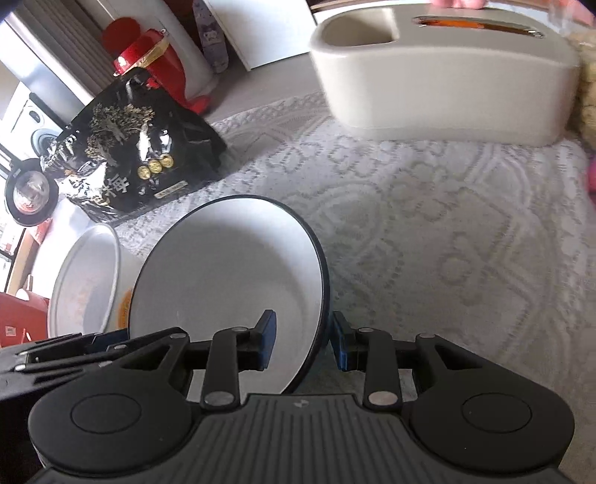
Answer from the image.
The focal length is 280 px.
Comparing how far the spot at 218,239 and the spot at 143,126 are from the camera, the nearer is the spot at 218,239.
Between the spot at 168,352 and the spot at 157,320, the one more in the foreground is the spot at 168,352.
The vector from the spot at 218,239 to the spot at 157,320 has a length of 2.4 inches.
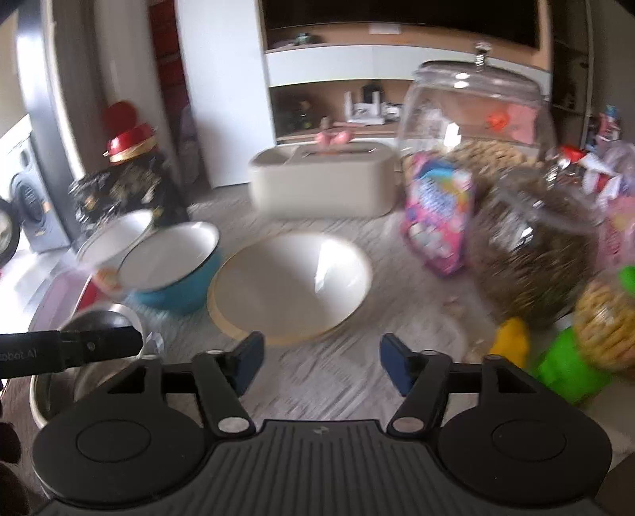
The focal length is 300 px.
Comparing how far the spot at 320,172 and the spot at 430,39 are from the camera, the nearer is the spot at 320,172.
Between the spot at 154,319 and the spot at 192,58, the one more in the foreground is the spot at 154,319.
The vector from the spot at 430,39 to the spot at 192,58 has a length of 54.0 inches.
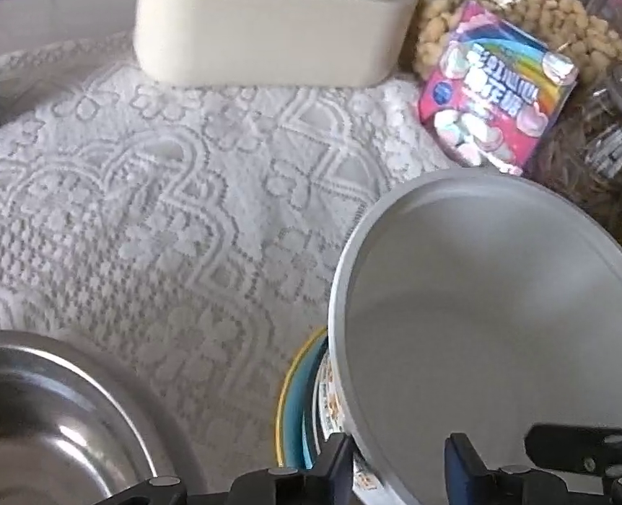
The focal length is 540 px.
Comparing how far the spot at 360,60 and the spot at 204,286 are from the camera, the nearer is the spot at 204,286.
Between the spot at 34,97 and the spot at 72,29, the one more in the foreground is the spot at 34,97.
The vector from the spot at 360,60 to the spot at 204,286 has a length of 10.3 inches.
